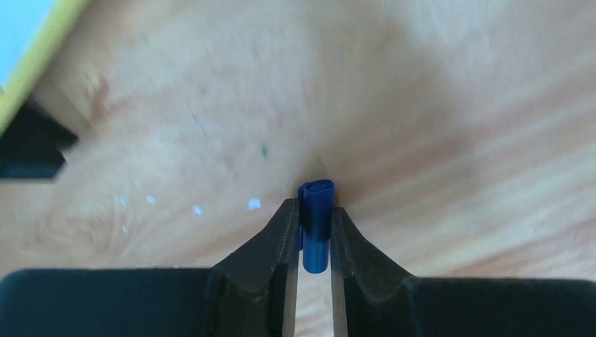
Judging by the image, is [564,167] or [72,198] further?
[72,198]

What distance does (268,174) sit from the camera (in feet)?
0.483

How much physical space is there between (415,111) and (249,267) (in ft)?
0.262

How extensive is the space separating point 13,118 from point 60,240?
0.239ft

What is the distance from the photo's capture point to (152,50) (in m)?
0.130

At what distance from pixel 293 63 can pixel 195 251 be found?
0.100 meters

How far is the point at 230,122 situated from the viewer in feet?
0.456

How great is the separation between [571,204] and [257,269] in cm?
12.5

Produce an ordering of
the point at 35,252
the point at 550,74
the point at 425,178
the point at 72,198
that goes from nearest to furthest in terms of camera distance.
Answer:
the point at 550,74 < the point at 425,178 < the point at 72,198 < the point at 35,252

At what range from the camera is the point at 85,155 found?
15.6cm

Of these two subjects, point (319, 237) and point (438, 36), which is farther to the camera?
point (319, 237)

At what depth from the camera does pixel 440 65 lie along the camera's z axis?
11.7cm

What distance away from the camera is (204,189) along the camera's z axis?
15.5 centimetres

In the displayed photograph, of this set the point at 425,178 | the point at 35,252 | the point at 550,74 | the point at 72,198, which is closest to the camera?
the point at 550,74

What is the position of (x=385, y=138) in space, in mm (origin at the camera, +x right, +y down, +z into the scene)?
(32, -11, 132)

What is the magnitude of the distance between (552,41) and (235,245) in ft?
0.472

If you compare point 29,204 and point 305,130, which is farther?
point 29,204

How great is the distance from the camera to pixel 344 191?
0.477 ft

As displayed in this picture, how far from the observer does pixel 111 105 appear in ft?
0.470

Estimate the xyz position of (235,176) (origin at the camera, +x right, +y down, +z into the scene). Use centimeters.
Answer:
(-2.5, 0.3, 15.0)

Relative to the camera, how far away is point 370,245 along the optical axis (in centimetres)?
9.7

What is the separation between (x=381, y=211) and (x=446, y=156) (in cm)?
3.4

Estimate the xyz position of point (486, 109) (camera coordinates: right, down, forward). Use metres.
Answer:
(0.065, -0.020, 0.121)
